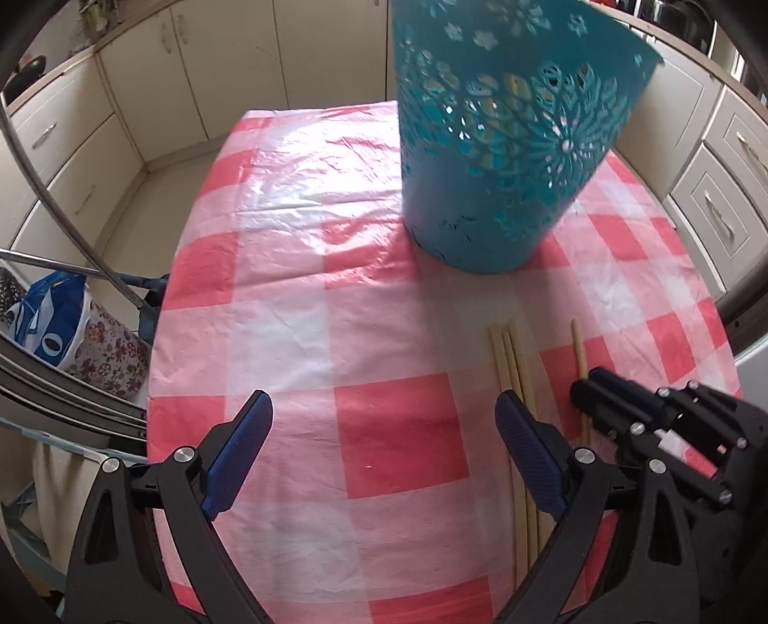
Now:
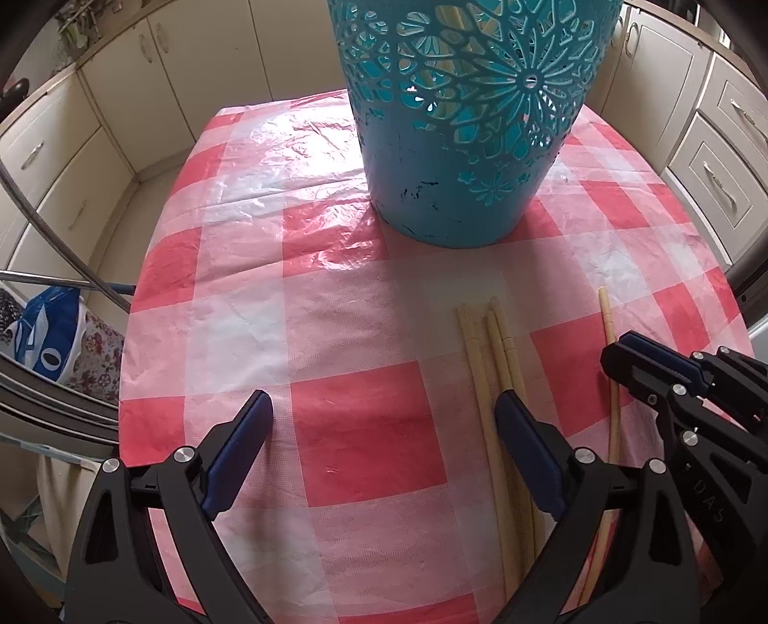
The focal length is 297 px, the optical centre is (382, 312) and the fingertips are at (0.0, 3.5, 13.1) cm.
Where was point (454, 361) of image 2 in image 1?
[479, 373]
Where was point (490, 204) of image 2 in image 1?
[516, 239]
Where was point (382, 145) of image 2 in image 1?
[430, 180]
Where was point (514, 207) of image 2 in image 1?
[534, 241]
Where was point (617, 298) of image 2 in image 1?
[614, 324]
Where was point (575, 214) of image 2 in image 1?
[583, 246]
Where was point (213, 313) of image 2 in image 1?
[255, 317]
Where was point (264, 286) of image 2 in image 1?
[307, 296]
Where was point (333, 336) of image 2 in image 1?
[374, 346]
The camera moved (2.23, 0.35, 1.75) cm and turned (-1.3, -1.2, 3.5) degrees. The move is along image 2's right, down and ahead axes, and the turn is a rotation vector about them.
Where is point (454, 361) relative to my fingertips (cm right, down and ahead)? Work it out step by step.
Same point in image 1: (479, 373)
Lens distortion: too large to triangulate
Depth: about 12.8 cm
Right of the camera = (x - centre x) * depth / focal length = (454 - 382) * 12.8 / 297 = 3.1 cm
Down from the camera = (y - centre y) * depth / focal length = (361 - 312) * 12.8 / 297 = 2.1 cm
Offset = (right, down, depth) - fingertips = (3.1, 2.1, 12.8) - (0.0, 3.5, 13.1) = (3.1, -1.4, -0.3) cm
If I closed now, would that point be between the fingertips? maybe
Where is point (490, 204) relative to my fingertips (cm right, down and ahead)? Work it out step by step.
Same point in image 1: (516, 239)
Lens distortion: too large to triangulate
Depth: about 12.6 cm
Right of the camera: about 5.1 cm
Down from the camera: about -5.1 cm
Offset = (right, down, depth) - fingertips = (5.1, -5.1, 12.6) - (0.0, 3.5, 13.1) = (5.1, -8.6, -0.5) cm
If I closed now, would that point be between the fingertips? no
